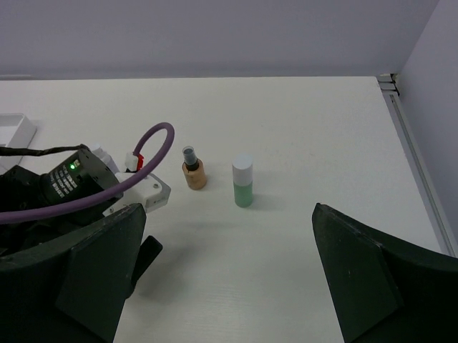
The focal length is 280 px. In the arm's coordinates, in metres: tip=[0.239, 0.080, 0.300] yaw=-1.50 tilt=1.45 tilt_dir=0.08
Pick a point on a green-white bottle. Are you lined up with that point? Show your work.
Green-white bottle: at (242, 181)
Going straight down, the gripper lands at: (240, 305)
Error right in the image ≈ 0.008 m
Error up in the image ≈ 0.158 m
Image right, in the arm's axes = (cos(yaw), sin(yaw)) = (cos(-1.50), sin(-1.50)) = (0.071, -0.997)
Image up, in the arm's axes = (-sin(yaw), cos(yaw)) = (0.997, 0.071)
Move = error right × image right + error up × image up = 0.008 × (0.071, -0.997) + 0.158 × (0.997, 0.071) = (0.158, 0.003) m
Goal = tip + move = (0.239, 0.080) + (0.158, 0.003) = (0.397, 0.083) m
Length of the move = √(0.158² + 0.003²) = 0.158 m
Lined up (within 0.02 m)? 0.158 ≥ 0.02, so no
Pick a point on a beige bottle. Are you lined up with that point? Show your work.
Beige bottle: at (193, 174)
Going straight down, the gripper lands at: (240, 305)
Error right in the image ≈ -0.074 m
Error up in the image ≈ 0.197 m
Image right, in the arm's axes = (cos(yaw), sin(yaw)) = (cos(-1.50), sin(-1.50)) = (0.071, -0.997)
Image up, in the arm's axes = (-sin(yaw), cos(yaw)) = (0.997, 0.071)
Move = error right × image right + error up × image up = -0.074 × (0.071, -0.997) + 0.197 × (0.997, 0.071) = (0.191, 0.088) m
Goal = tip + move = (0.239, 0.080) + (0.191, 0.088) = (0.430, 0.168) m
Length of the move = √(0.191² + 0.088²) = 0.210 m
Lined up (within 0.02 m)? 0.210 ≥ 0.02, so no
